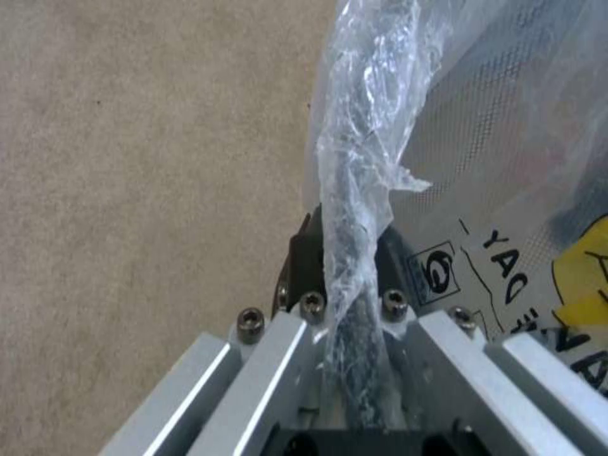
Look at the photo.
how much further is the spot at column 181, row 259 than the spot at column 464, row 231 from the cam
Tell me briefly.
0.164 m.
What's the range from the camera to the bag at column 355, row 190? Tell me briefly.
Depth: 0.101 m.
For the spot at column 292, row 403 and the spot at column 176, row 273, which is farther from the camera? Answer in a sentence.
It's the spot at column 176, row 273.
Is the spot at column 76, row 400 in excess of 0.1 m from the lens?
yes
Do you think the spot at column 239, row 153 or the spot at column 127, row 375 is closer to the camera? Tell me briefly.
the spot at column 127, row 375
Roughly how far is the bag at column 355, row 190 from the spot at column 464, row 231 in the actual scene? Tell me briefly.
About 0.173 m, straight-line.
